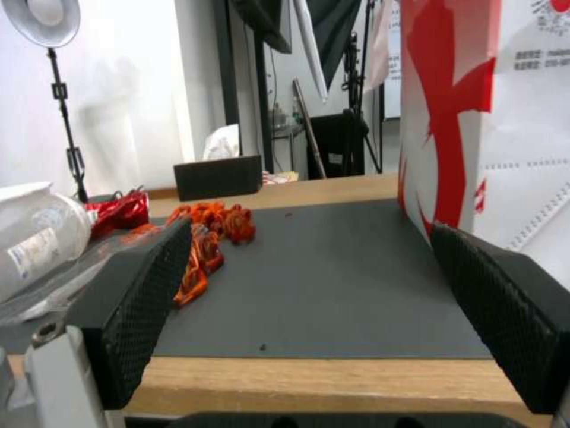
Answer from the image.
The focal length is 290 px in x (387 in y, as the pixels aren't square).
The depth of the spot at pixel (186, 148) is eighty-eight centimetres.
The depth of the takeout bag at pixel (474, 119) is twenty-three centimetres.
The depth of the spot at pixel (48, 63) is ninety-one centimetres.
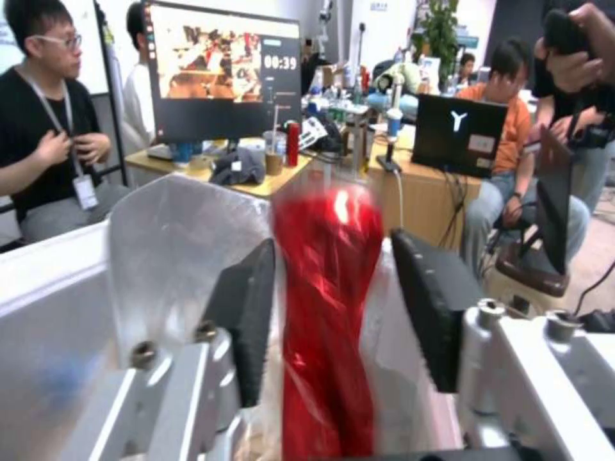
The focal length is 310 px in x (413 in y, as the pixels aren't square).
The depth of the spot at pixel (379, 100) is two hundred thirty centimetres.
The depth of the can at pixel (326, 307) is twelve centimetres.
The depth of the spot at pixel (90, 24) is two hundred twenty-three centimetres.
